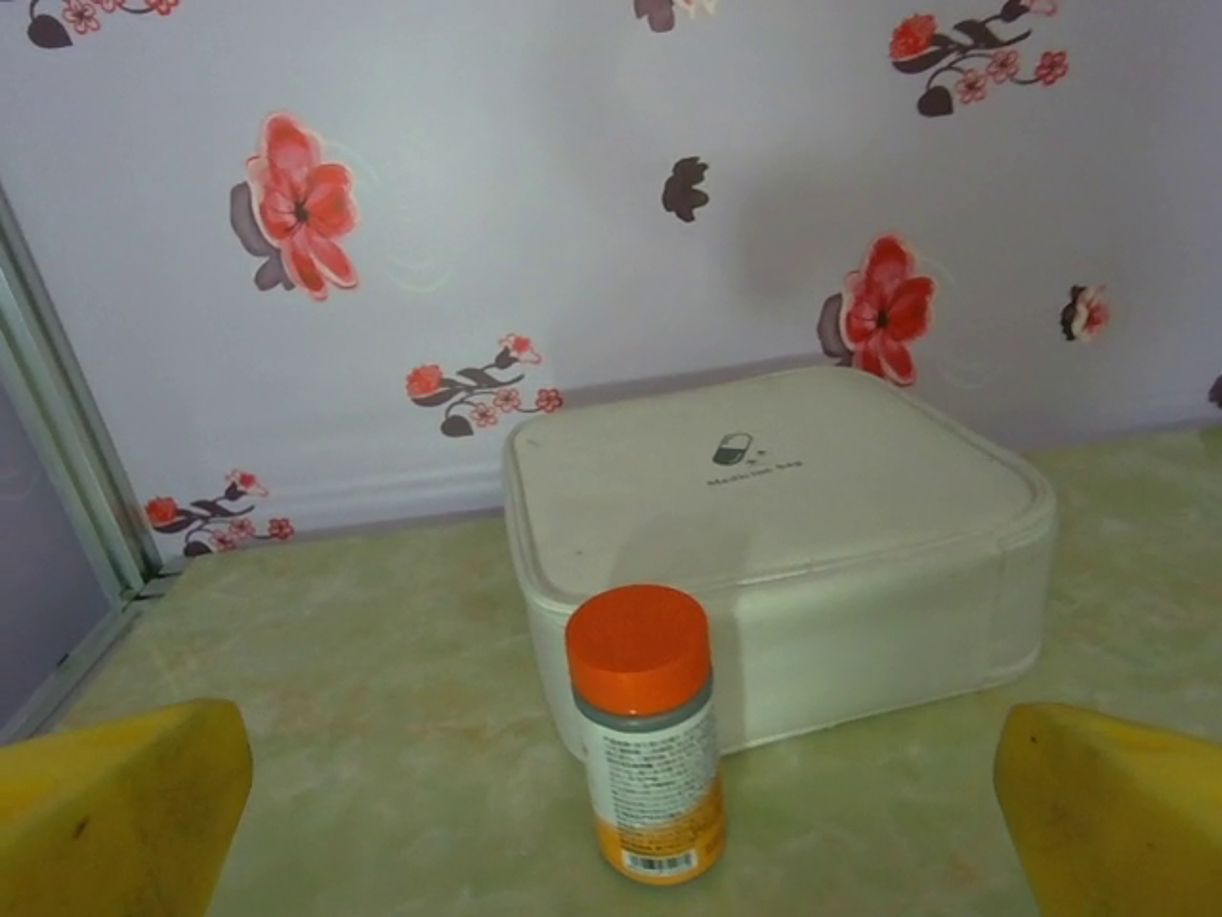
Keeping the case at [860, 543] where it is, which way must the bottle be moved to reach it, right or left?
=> right
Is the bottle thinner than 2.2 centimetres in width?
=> no
